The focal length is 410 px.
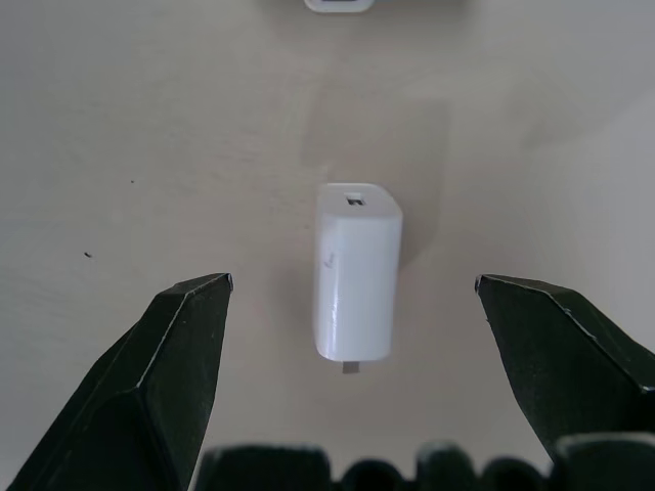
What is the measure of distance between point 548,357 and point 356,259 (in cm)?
5.2

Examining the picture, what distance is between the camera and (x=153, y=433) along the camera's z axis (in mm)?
61

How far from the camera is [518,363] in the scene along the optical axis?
8.7 centimetres

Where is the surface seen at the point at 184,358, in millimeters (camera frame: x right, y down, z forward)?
(-24, 20, 72)

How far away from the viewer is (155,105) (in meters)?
0.127

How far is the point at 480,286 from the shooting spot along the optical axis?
10.6cm

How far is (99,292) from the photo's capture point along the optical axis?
0.478 feet

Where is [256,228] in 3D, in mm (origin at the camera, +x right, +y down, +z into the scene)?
(-23, -6, 144)

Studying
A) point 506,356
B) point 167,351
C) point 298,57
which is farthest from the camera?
point 298,57

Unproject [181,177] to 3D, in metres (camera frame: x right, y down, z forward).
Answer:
(-0.047, -0.023, 0.136)

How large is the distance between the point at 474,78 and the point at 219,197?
95 millimetres

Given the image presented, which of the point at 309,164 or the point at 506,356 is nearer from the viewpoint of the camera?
the point at 506,356

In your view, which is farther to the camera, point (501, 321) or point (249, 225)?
point (249, 225)

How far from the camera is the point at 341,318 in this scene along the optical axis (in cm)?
11.7

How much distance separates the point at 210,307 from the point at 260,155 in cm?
6.4

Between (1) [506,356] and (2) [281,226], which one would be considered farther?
(2) [281,226]

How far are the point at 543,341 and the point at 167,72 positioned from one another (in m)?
0.125

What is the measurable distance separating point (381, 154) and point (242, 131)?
4.8 centimetres

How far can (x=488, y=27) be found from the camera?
0.127 meters

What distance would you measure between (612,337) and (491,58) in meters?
0.100

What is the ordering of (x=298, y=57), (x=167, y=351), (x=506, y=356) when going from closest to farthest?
(x=167, y=351), (x=506, y=356), (x=298, y=57)

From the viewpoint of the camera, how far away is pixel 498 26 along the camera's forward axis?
0.127m

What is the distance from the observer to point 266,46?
12.4 cm
